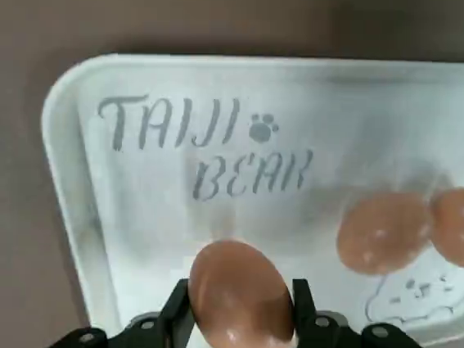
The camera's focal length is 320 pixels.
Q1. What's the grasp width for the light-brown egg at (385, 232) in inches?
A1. 2 inches

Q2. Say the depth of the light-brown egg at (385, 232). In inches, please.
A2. 7 inches

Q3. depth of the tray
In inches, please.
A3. 6 inches

